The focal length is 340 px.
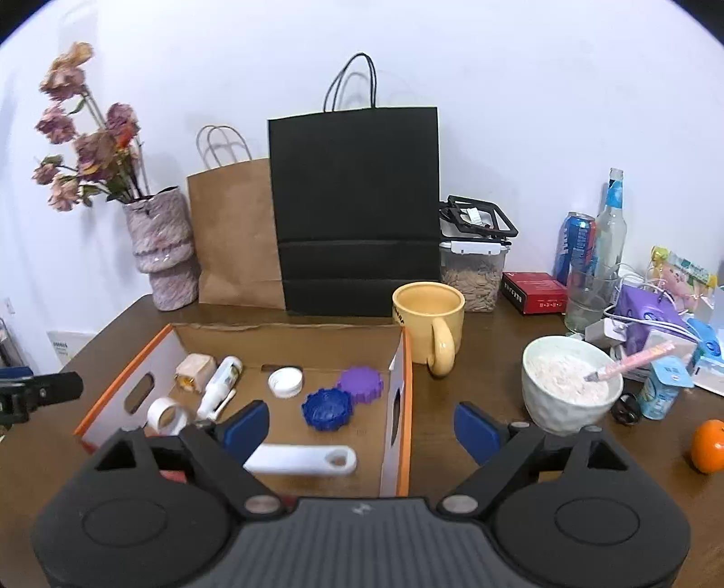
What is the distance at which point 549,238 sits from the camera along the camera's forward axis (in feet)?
1.81

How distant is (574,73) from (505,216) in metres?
0.32

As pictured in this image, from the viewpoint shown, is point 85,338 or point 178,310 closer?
point 178,310

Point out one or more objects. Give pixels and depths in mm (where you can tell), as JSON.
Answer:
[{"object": "glass bottle", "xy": [609, 235]}, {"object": "white handle", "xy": [300, 458], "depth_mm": 291}, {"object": "yellow mug", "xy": [427, 316], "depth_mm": 395}, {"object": "purple ridged lid", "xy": [359, 383], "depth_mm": 387}]

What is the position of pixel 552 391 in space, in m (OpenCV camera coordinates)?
(0.195, 0.067, 0.306)

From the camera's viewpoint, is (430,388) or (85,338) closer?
(430,388)

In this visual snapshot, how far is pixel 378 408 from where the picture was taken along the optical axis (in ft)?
1.22

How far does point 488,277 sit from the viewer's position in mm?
504

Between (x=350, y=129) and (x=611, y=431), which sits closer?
(x=611, y=431)

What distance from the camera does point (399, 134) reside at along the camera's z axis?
1.332 feet

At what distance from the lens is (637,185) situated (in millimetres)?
449

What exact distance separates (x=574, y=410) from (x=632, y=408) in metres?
0.14

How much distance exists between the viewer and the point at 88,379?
1.405 feet

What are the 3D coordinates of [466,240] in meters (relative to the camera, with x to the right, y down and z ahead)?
(0.151, -0.127, 0.471)

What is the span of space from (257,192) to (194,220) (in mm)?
170

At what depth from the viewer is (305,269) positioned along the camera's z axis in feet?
1.74

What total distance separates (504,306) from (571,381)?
25.4 centimetres

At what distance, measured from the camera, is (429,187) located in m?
0.44
